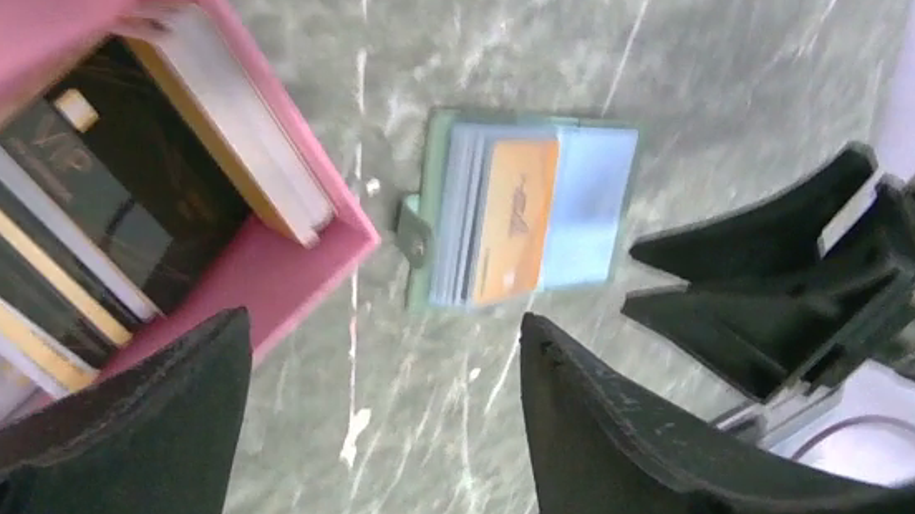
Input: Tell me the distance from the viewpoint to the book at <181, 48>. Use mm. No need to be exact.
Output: The book at <181, 48> sits about 209 mm away.
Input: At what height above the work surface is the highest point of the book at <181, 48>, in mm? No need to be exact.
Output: It reaches 60 mm.
